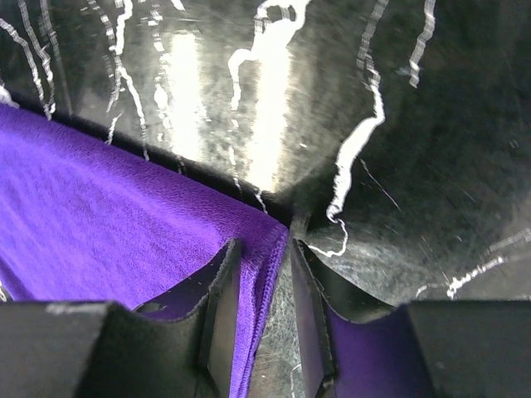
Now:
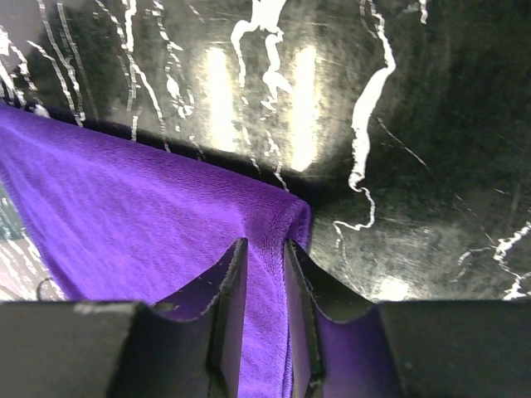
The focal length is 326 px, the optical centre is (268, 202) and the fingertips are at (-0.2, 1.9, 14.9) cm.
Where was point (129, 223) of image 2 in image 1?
[95, 224]
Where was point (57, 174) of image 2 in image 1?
[16, 165]
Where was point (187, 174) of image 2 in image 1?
[168, 188]
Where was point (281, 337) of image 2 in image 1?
[243, 349]
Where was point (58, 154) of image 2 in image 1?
[21, 146]
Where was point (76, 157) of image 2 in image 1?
[44, 152]
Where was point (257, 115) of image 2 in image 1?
[246, 139]
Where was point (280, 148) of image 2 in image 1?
[264, 173]
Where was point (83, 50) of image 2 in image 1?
[64, 42]
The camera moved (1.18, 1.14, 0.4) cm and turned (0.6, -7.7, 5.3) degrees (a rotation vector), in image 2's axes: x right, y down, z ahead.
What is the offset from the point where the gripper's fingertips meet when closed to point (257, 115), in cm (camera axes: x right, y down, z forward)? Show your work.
Same point in image 1: (246, 139)
Lens distortion: small
With the camera's turn undone = (246, 139) rotated by (-0.6, 7.7, -5.3) degrees = (284, 143)
Shift in y = 143 - 115 = 28 px
Pixels from centre = 143 - 202 = -59 px
Depth = (focal length × move down - pixels from centre × move ahead) / shift = (326 × 1.14 - (-59) × 0.4) / 28 = (371.64 - (-23.6)) / 28 = 395.24 / 28 = 14.1 cm
Right of the camera = (x - centre x) × depth / focal length = (257 - 268) × 14.1 / 326 = -0.5 cm
Down from the camera = (y - centre y) × depth / focal length = (115 - 202) × 14.1 / 326 = -3.8 cm
Offset = (right, down, depth) - fingertips = (-0.5, -3.8, 14.1) - (-0.2, 1.9, 14.9) = (-0.3, -5.7, -0.8) cm
If I closed now, would that point be between the fingertips? no
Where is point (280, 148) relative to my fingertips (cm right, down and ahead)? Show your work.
Same point in image 1: (264, 173)
Lens distortion: small
With the camera's turn undone = (264, 173) rotated by (-0.6, 7.7, -5.3) degrees = (305, 175)
Shift in y = 175 - 148 = 27 px
Pixels from centre = 175 - 202 = -27 px
Depth = (focal length × move down - pixels from centre × move ahead) / shift = (326 × 1.14 - (-27) × 0.4) / 27 = (371.64 - (-10.8)) / 27 = 382.44 / 27 = 14.2 cm
Right of the camera = (x - centre x) × depth / focal length = (280 - 268) × 14.2 / 326 = 0.5 cm
Down from the camera = (y - centre y) × depth / focal length = (148 - 202) × 14.2 / 326 = -2.4 cm
Offset = (right, down, depth) - fingertips = (0.5, -2.4, 14.2) - (-0.2, 1.9, 14.9) = (0.7, -4.3, -0.7) cm
If I closed now, would that point be between the fingertips? no
